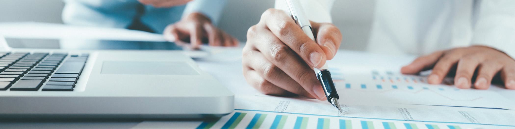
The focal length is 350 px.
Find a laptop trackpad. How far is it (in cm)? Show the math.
Position in the image: (148, 68)
Edge pixels: (102, 67), (199, 74)
Span in the image = √((199 − 102)² + (74 − 67)²) = 97 px
Physical span ≈ 8.5 cm
Depth = focal length × physical span ÷ span in the image = 350 × 8.5 ÷ 97 = 30.7 cm
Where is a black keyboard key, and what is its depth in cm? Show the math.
Position in the image: (27, 85)
Edge pixels: (11, 86), (41, 83)
Span in the image = √((41 − 11)² + (86 − 83)²) = 30 px
Physical span ≈ 1.9 cm
Depth = focal length × physical span ÷ span in the image = 350 × 1.9 ÷ 30 = 22.2 cm
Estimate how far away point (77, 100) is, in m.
0.209
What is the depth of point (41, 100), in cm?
20.6
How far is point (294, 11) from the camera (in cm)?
32.7
